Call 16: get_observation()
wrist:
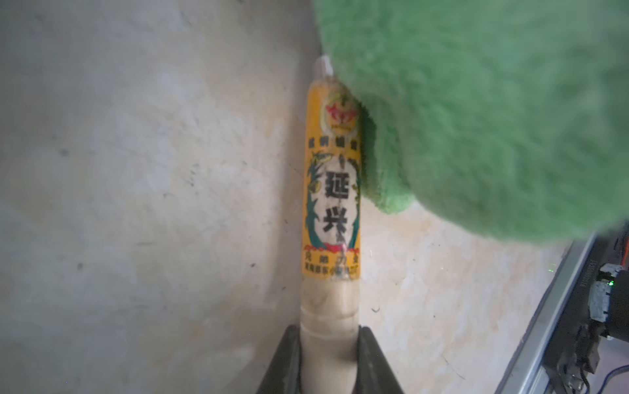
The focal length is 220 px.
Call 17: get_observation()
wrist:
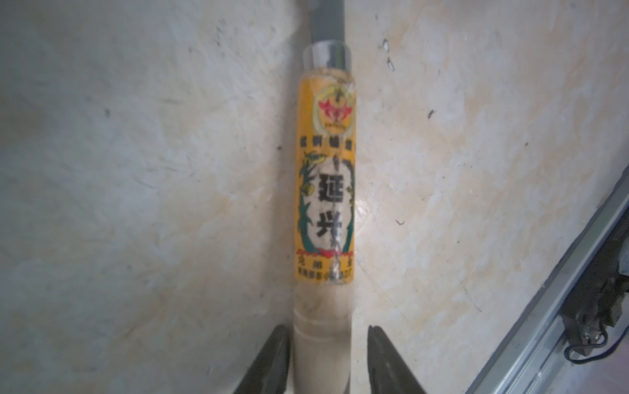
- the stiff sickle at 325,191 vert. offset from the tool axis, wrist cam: 6.1 cm up.
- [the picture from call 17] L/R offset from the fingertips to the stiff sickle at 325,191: 0.1 cm to the right.
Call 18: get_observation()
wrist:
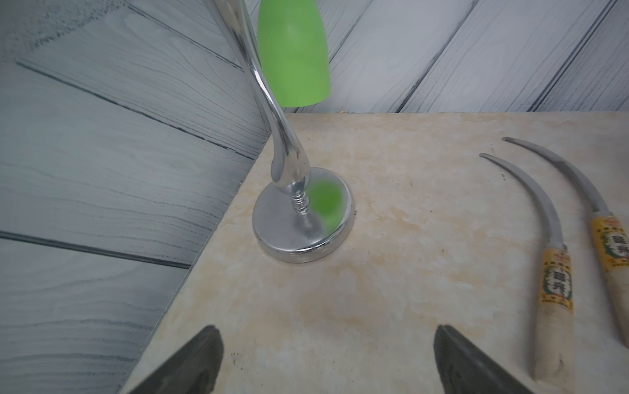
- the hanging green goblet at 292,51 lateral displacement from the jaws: 2.9 cm to the left.
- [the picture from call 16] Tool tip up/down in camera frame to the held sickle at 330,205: Up.
